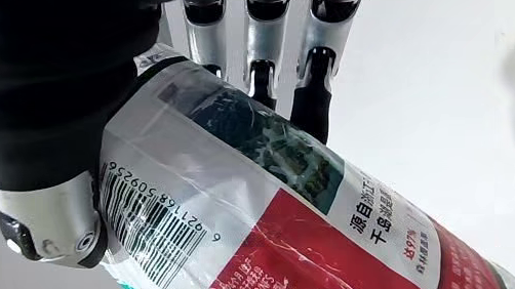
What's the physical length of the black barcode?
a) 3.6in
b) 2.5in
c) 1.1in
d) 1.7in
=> c
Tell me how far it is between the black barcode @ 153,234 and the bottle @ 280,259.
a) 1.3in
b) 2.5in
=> a
